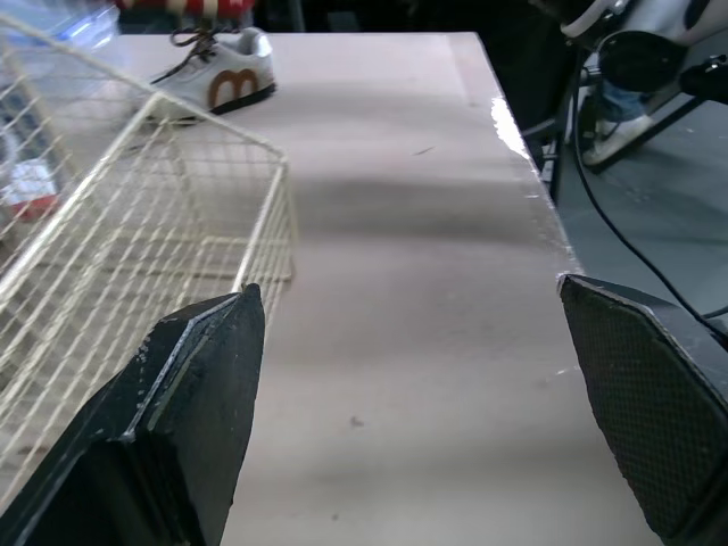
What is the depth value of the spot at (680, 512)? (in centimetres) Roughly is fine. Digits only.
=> 6
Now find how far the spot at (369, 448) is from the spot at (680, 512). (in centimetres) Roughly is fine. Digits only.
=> 20
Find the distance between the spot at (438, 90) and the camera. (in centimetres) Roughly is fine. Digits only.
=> 53
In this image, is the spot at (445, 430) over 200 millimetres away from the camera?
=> yes
